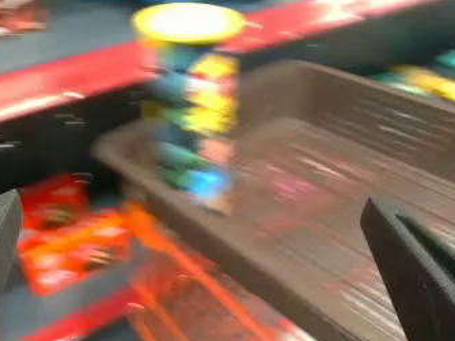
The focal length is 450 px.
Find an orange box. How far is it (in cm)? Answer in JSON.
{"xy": [64, 254], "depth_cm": 66.9}
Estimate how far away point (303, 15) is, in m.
0.557
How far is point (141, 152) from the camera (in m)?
0.532
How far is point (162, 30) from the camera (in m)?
0.375
